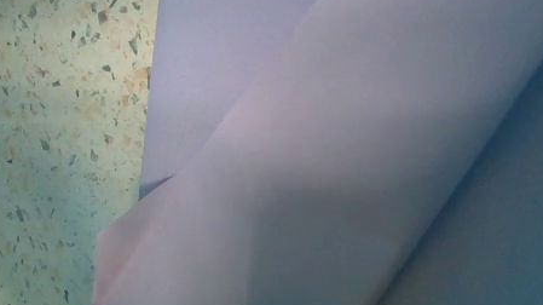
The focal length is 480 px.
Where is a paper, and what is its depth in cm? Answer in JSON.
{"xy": [288, 223], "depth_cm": 8.4}
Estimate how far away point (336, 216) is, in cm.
7.8
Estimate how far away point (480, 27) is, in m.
0.062
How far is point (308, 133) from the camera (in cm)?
7.9
